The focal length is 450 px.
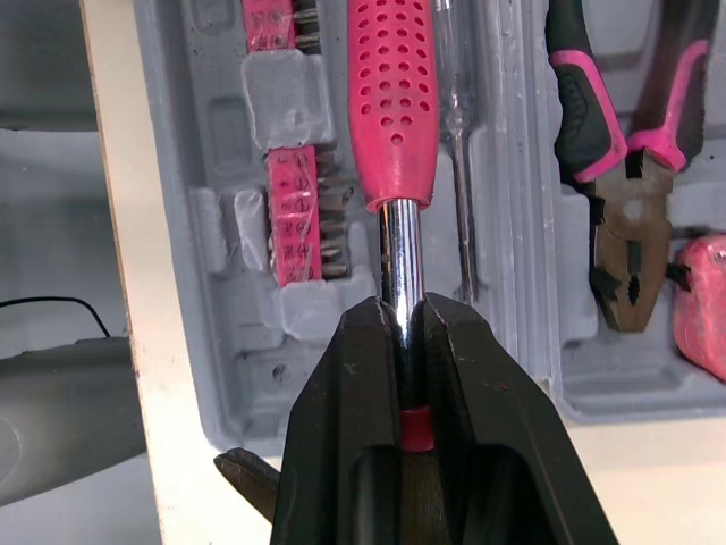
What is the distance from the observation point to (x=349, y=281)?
159 millimetres

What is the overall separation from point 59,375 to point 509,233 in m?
0.304

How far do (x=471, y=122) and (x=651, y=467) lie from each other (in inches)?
6.22

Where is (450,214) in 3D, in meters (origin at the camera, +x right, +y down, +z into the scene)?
(0.031, -0.022, 0.156)

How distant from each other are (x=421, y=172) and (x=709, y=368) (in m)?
0.140

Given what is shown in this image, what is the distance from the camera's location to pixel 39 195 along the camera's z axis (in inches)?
31.08

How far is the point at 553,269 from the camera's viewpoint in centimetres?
15.6

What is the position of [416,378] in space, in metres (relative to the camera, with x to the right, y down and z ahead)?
(0.011, 0.021, 0.090)

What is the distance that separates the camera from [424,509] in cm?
7.7

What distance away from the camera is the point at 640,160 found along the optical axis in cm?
15.1

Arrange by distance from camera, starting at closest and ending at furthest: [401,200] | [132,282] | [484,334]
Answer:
[484,334]
[401,200]
[132,282]

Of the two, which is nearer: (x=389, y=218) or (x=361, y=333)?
(x=361, y=333)

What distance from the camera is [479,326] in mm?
76

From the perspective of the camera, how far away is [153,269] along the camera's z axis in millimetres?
177

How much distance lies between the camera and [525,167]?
5.94 inches

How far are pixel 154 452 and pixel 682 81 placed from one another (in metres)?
0.244

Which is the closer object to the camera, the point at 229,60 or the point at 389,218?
the point at 389,218
